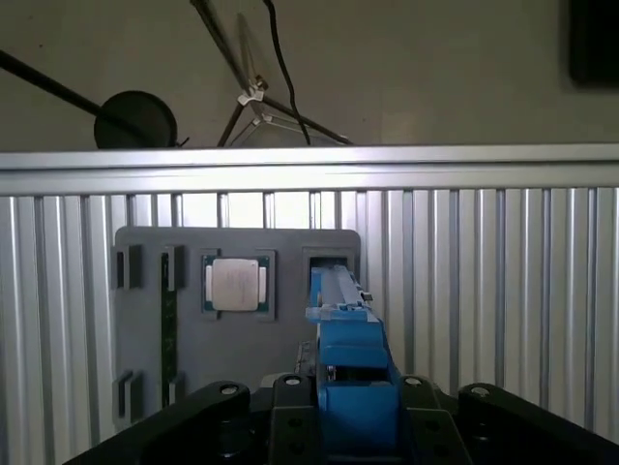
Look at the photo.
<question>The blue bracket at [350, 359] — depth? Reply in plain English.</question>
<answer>The camera sees the blue bracket at [350, 359] at a depth of 11.8 cm.</answer>
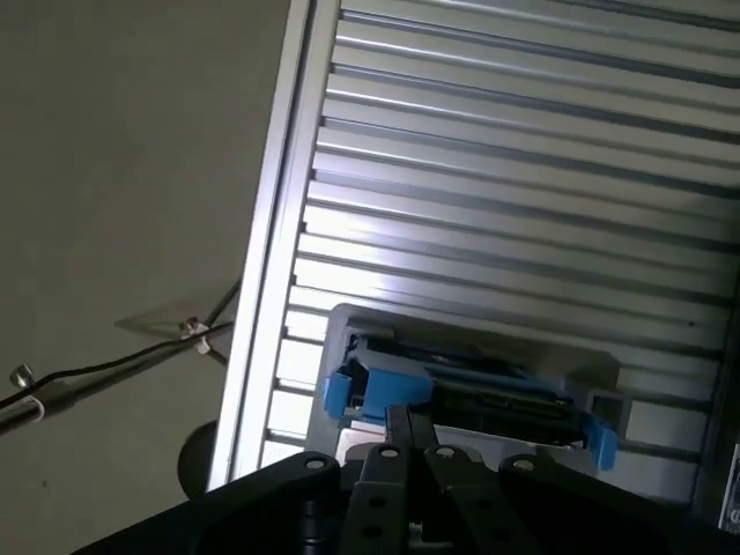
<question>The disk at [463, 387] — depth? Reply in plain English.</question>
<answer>The camera sees the disk at [463, 387] at a depth of 19.5 cm.</answer>
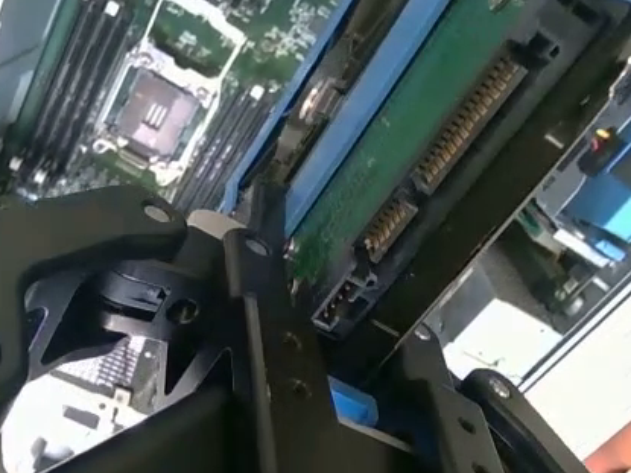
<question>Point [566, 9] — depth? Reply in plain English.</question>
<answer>The camera sees point [566, 9] at a depth of 9.3 cm.</answer>
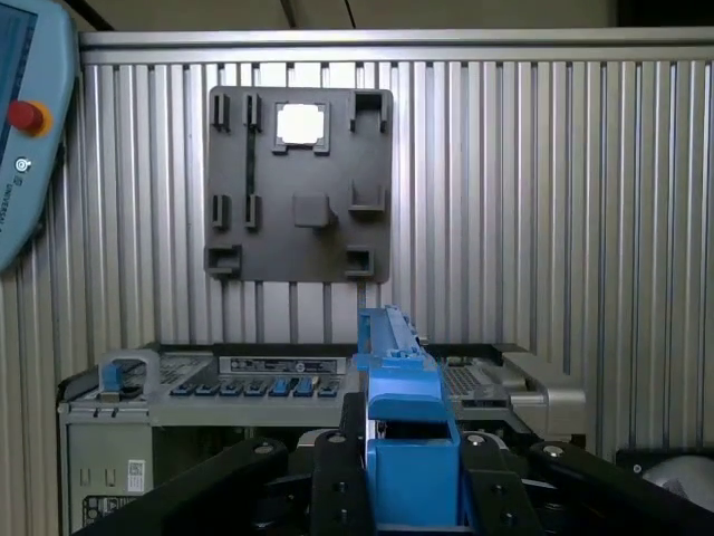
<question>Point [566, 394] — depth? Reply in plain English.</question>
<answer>The camera sees point [566, 394] at a depth of 34.6 cm.</answer>
